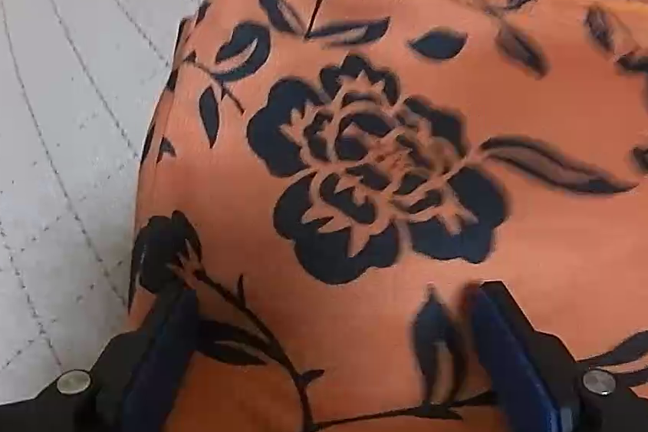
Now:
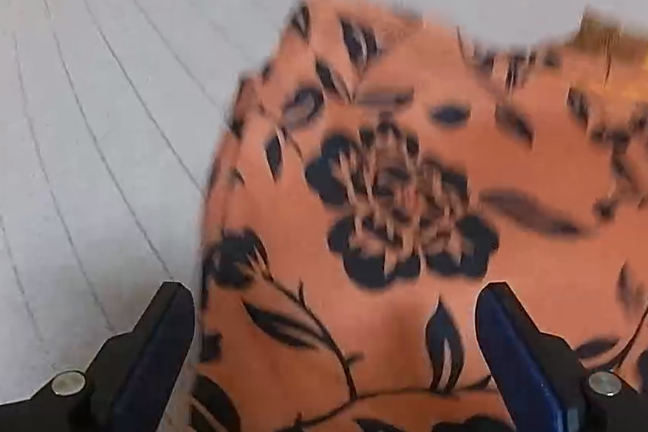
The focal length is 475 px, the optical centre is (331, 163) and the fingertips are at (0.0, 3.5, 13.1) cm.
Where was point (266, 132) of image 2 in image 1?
[200, 85]
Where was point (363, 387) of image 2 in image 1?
[324, 412]
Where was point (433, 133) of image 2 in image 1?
[417, 69]
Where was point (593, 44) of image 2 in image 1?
out of view
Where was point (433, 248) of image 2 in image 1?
[420, 220]
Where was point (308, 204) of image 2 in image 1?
[251, 174]
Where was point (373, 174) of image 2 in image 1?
[336, 128]
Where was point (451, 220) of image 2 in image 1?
[444, 182]
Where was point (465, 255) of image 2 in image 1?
[465, 226]
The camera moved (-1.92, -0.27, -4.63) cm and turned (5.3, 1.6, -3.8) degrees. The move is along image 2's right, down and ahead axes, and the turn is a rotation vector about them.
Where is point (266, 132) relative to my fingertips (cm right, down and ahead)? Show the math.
Match in image 1: (200, 85)
Lens distortion: small
Corrected for the turn = (200, 85) rotated by (-5.3, -1.6, 3.8) degrees = (191, 120)
Parallax in x = 191 − 266 = -75 px
Pixels from centre = 191 − 331 = -140 px
Depth = (focal length × move right − pixels from centre × move ahead) ÷ parallax = (475 × (-1.92) − (-140) × (-4.63)) ÷ (-75) = (-912 − 648.2) ÷ (-75) = -1560.2 ÷ (-75) = 20.8 cm
Right of the camera = (x − centre x) × depth ÷ focal length = (266 − 331) × 20.8 ÷ 475 = -2.8 cm
Down from the camera = (y − centre y) × depth ÷ focal length = (132 − 163) × 20.8 ÷ 475 = -1.4 cm
Offset = (right, down, depth) − fingertips = (-2.8, -1.4, 20.8) − (0.0, 3.5, 13.1) = (-2.8, -4.9, 7.7) cm
Between the fingers? no
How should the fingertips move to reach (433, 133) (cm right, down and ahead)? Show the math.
Match in image 1: (417, 69)
Lens distortion: small
Corrected for the turn = (417, 69) rotated by (-5.3, -1.6, 3.8) degrees = (407, 120)
Parallax in x = 407 − 433 = -26 px
Pixels from centre = 407 − 331 = 76 px
Depth = (focal length × move right − pixels from centre × move ahead) ÷ parallax = (475 × (-1.92) − 76 × (-4.63)) ÷ (-26) = (-912 − (-351.88)) ÷ (-26) = -560.12 ÷ (-26) = 21.5 cm
Right of the camera = (x − centre x) × depth ÷ focal length = (433 − 331) × 21.5 ÷ 475 = 4.6 cm
Down from the camera = (y − centre y) × depth ÷ focal length = (133 − 163) × 21.5 ÷ 475 = -1.4 cm
Offset = (right, down, depth) − fingertips = (4.6, -1.4, 21.5) − (0.0, 3.5, 13.1) = (4.6, -4.9, 8.4) cm
Between the fingers? no
